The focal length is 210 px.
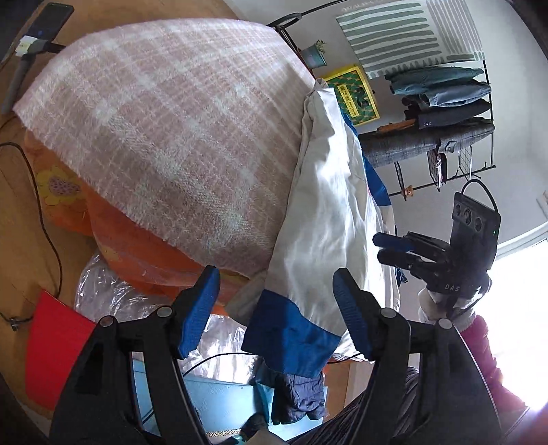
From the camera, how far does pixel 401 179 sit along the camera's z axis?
138.6cm

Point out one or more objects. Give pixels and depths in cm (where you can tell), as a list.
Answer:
- orange flowered cloth [113, 233]
- white garment [325, 205]: 19.6 cm
- red sheet [51, 338]
- pink plaid blanket [164, 130]: 10.4 cm

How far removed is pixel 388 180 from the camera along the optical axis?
5.184 feet

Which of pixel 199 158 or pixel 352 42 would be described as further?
pixel 352 42

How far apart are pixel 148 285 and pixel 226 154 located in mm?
282

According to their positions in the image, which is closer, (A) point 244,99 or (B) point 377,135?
(A) point 244,99

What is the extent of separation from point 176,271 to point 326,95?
1.204ft

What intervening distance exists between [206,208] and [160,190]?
3.0cm

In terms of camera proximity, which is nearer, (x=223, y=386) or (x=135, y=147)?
(x=135, y=147)

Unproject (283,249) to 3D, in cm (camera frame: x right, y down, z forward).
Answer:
(0.7, 2.4, 15.6)

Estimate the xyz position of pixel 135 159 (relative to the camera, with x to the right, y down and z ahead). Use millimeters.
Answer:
(-72, -30, 91)

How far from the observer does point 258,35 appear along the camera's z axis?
0.301 metres

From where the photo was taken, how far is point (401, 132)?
101.8cm

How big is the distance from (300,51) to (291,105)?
979 mm

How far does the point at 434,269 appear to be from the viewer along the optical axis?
180 millimetres

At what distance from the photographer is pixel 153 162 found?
0.316 ft

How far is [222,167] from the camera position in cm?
13.5

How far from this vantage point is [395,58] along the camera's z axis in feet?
2.478
